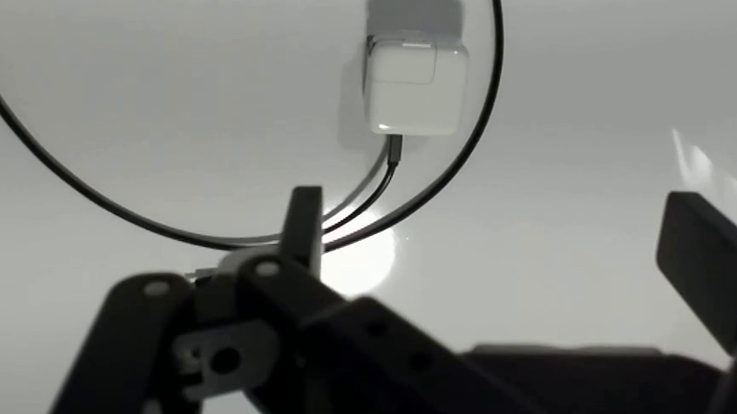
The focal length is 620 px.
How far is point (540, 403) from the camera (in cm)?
8.0
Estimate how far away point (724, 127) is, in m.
0.342
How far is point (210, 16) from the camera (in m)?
0.297
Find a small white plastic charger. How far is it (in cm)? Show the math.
Location: (417, 63)
Opposite edges: (365, 81), (464, 87)
Size in the image = √((464 - 365)² + (87 - 81)²) = 99 px
Real size ≈ 4.6 cm
Depth = focal length × real size / size in the image = 620 × 4.6 / 99 = 28.8 cm
